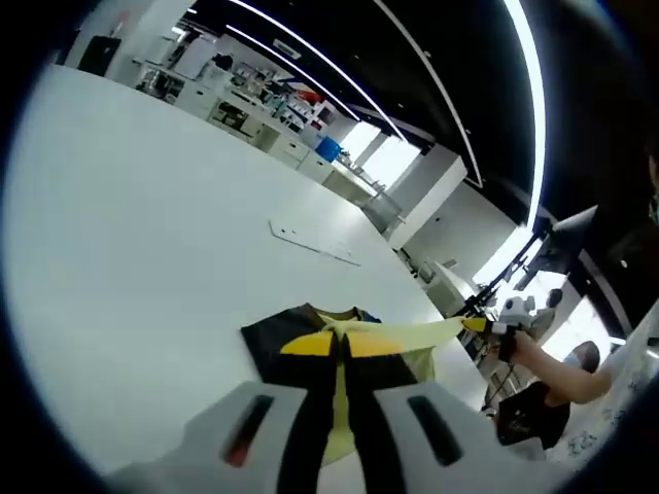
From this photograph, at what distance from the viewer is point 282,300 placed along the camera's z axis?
311 mm

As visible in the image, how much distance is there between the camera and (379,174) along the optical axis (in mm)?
5802

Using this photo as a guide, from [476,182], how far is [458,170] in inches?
35.06

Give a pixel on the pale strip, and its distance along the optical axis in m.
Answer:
(314,239), 0.546 m

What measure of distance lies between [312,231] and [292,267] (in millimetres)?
197

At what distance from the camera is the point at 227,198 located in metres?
0.41

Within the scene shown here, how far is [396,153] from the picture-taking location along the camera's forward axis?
5689mm

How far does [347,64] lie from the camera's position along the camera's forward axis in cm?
355.9

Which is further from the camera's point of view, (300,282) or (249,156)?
(249,156)

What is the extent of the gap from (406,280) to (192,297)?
786 millimetres

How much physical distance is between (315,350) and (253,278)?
23.8 centimetres

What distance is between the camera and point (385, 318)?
47.5cm

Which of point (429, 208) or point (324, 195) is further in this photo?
point (429, 208)

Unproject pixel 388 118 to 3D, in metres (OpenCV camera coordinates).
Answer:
(1.299, -3.143, 4.806)

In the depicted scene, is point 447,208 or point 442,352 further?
point 447,208

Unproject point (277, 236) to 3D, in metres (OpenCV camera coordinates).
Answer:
(-0.124, -0.012, 0.437)

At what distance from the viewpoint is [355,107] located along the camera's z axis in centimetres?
587.5

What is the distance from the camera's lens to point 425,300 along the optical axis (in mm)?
820
